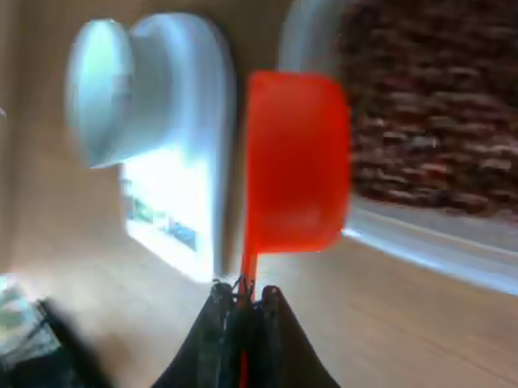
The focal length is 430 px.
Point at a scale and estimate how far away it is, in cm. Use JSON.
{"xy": [151, 73], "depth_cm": 32.1}
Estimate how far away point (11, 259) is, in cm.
99.9
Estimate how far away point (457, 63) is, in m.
0.16
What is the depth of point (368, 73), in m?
0.19
